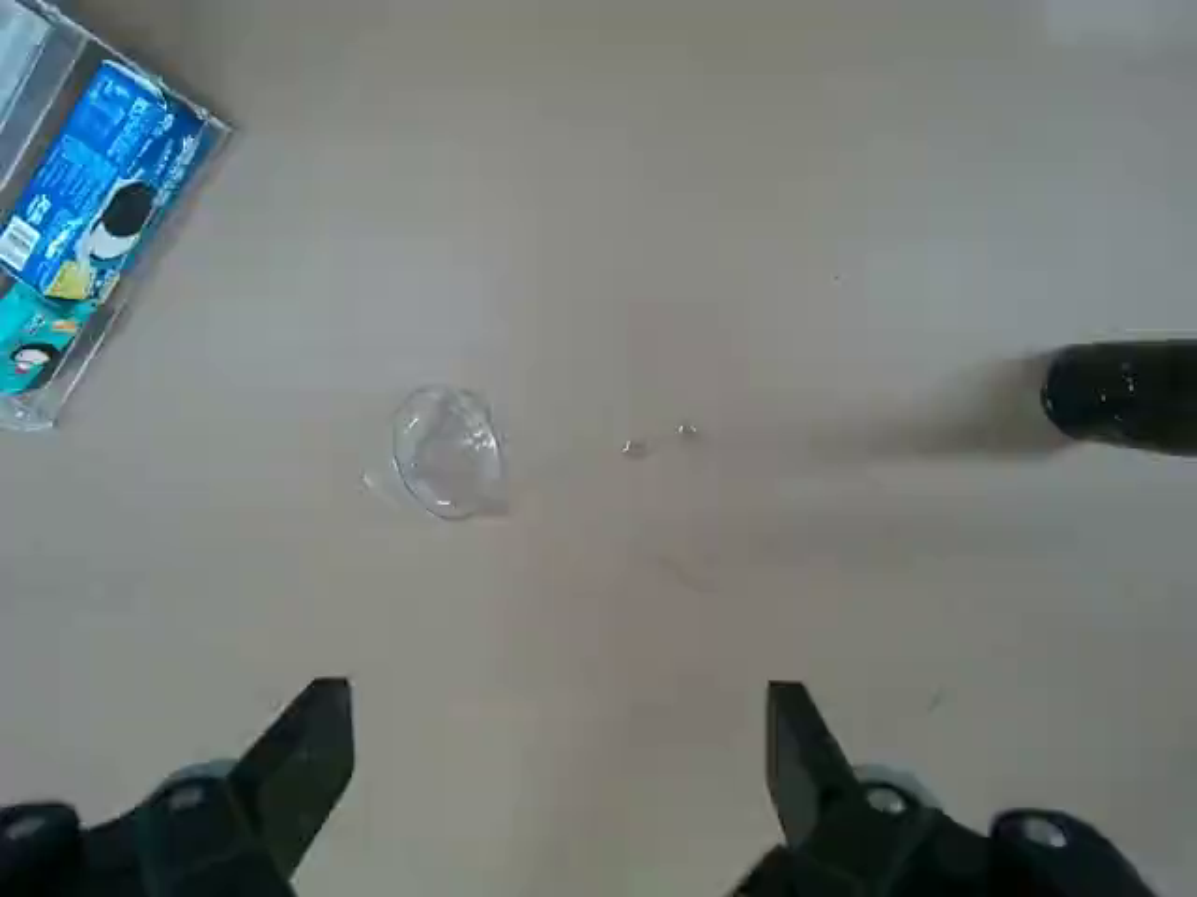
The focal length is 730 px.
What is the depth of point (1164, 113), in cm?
60.2
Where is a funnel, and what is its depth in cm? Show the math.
Position in the image: (447, 455)
Opposite edges: (440, 385), (452, 520)
Span in the image = sqrt((452 - 440)^2 + (520 - 385)^2) = 136 px
True span: about 12.1 cm
Depth = focal length * true span / span in the image = 730 * 12.1 / 136 = 64.9 cm
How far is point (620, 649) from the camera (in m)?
0.661
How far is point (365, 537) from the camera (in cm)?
64.9
